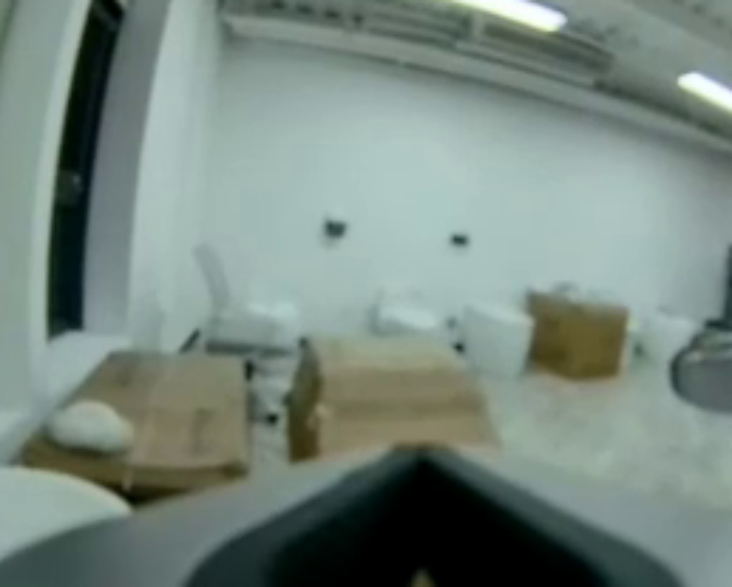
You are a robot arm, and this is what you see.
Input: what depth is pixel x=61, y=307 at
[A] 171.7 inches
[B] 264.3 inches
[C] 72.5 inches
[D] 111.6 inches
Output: [C] 72.5 inches
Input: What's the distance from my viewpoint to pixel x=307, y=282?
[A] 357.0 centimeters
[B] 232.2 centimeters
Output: [A] 357.0 centimeters
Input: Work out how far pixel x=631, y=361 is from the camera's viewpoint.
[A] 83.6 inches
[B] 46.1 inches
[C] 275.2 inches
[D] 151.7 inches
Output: [D] 151.7 inches
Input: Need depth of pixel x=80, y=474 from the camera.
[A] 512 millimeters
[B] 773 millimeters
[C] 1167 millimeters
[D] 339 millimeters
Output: [B] 773 millimeters
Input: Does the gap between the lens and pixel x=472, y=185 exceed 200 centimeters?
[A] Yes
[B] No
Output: [A] Yes
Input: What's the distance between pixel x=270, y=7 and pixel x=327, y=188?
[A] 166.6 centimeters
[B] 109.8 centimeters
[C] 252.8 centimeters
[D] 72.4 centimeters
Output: [A] 166.6 centimeters
